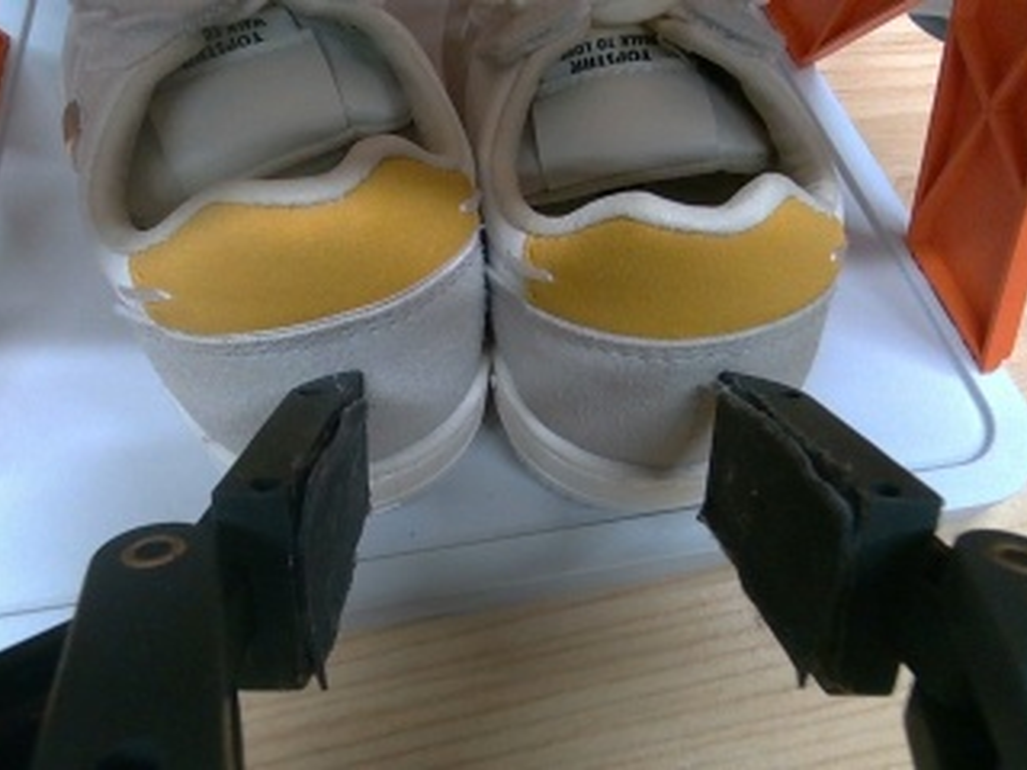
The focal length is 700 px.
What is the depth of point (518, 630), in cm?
13.9
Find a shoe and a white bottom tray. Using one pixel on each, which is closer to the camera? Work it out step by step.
Shoe: at (264, 136), depth ≈ 11.0 cm
White bottom tray: at (62, 460), depth ≈ 14.4 cm
Comparison: 11.0 < 14.4
Closer to the camera: shoe
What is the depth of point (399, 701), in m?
0.13
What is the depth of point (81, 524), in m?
0.14
